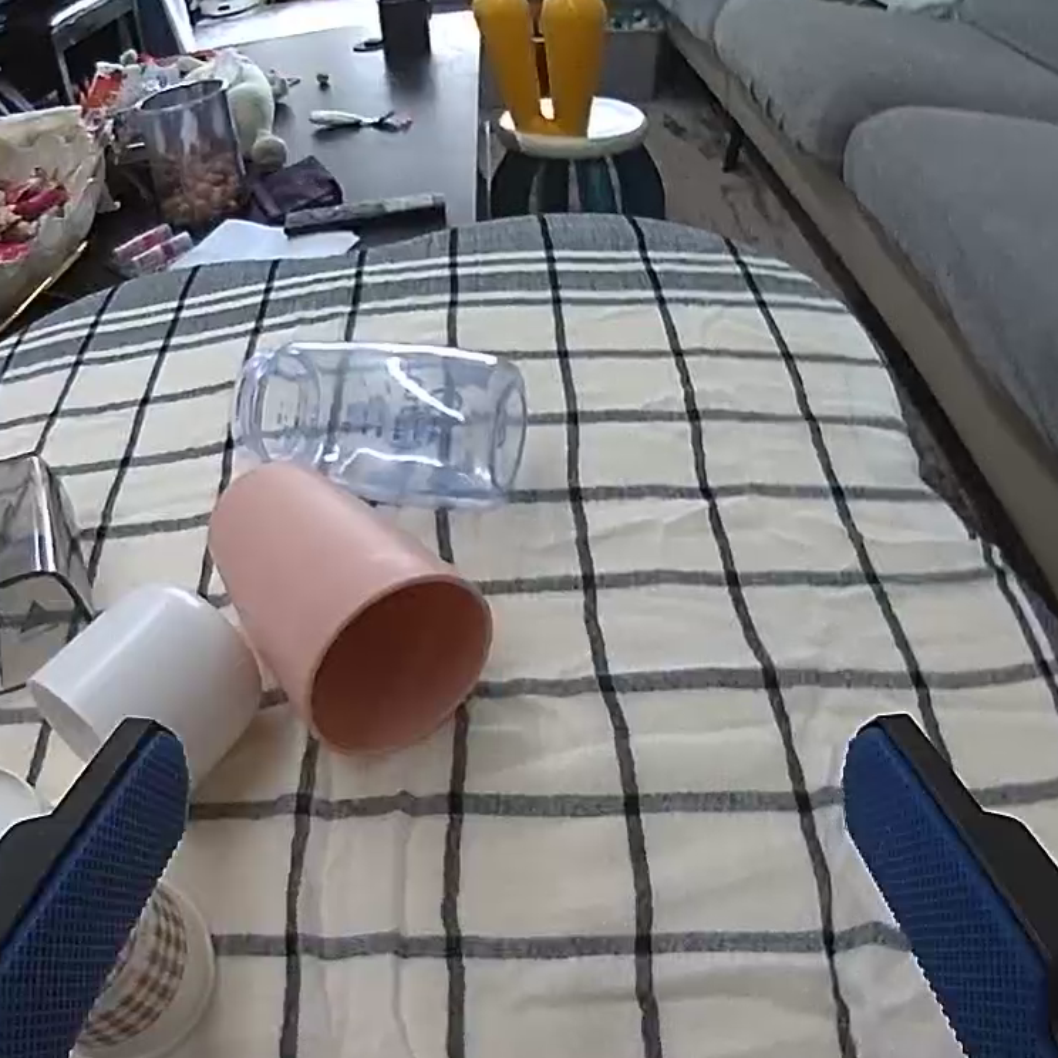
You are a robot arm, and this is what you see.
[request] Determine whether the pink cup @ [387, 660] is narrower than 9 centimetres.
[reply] yep
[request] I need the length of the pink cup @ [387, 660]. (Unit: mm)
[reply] 114 millimetres
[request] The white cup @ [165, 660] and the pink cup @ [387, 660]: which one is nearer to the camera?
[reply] the white cup
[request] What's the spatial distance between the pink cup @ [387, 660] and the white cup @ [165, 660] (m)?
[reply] 0.081 metres
